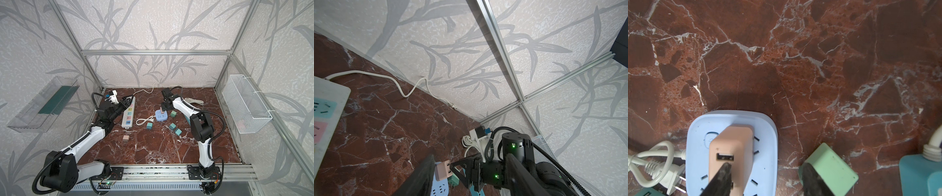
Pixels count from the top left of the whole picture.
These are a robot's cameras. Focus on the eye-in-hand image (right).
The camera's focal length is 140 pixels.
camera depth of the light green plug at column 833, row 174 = 15.5 centimetres
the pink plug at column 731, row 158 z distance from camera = 9.8 centimetres
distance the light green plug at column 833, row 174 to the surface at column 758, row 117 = 9.2 centimetres
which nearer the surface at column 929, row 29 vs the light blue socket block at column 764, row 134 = the light blue socket block at column 764, row 134
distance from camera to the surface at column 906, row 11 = 17.5 centimetres
